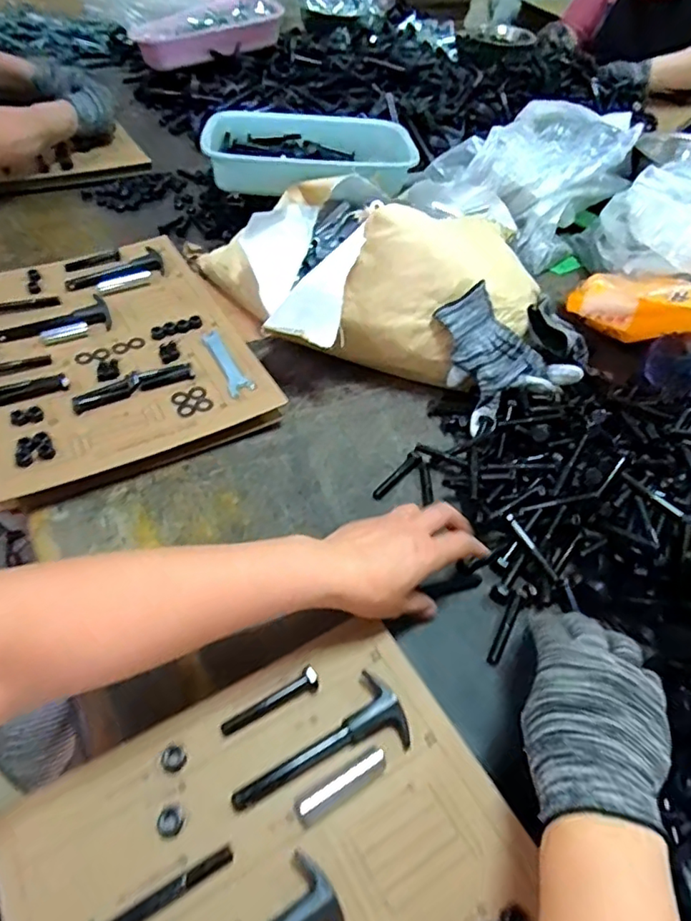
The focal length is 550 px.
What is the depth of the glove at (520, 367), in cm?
60.8
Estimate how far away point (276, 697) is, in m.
0.399
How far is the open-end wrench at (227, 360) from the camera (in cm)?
63.4
